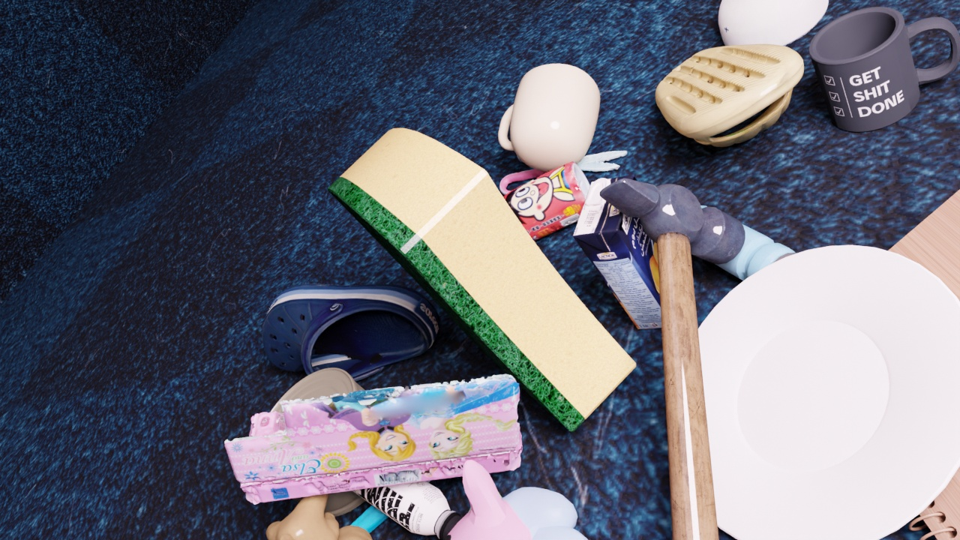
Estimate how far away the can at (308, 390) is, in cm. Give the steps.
Endpoints: (308, 374), (362, 503)
Actual size ≈ 13.9 cm
Size in the image = sqrt((362 - 308)^2 + (503 - 374)^2) = 140 px
Focal length ≈ 690 px
Depth = focal length * actual size / size in the image = 690 * 13.9 / 140 = 68.5 cm
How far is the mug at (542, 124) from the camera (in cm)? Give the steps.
Endpoints: (549, 63), (548, 170)
Actual size ≈ 12.4 cm
Size in the image = sqrt((549 - 548)^2 + (170 - 63)^2) = 107 px
Depth = focal length * actual size / size in the image = 690 * 12.4 / 107 = 80.0 cm
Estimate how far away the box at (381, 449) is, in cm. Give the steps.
Endpoints: (229, 456), (517, 419)
Actual size ≈ 23.8 cm
Size in the image = sqrt((517 - 229)^2 + (456 - 419)^2) = 290 px
Depth = focal length * actual size / size in the image = 690 * 23.8 / 290 = 56.6 cm
